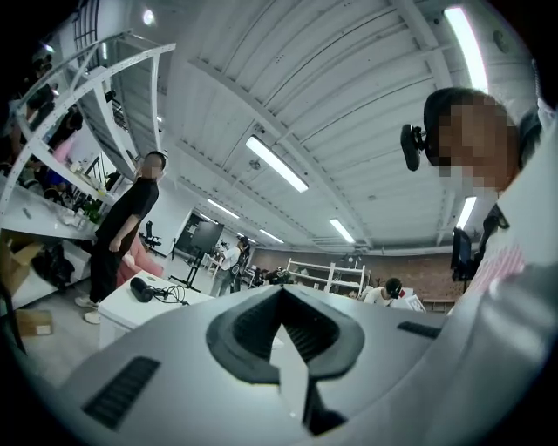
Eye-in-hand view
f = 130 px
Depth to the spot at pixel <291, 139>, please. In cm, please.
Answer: 161.0 centimeters
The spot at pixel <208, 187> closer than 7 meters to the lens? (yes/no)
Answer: yes
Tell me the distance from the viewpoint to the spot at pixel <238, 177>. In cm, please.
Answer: 299.9 centimeters
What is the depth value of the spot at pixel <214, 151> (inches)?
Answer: 94.0 inches
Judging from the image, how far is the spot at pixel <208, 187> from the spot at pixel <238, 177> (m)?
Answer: 1.626 meters
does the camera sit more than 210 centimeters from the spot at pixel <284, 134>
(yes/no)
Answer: no
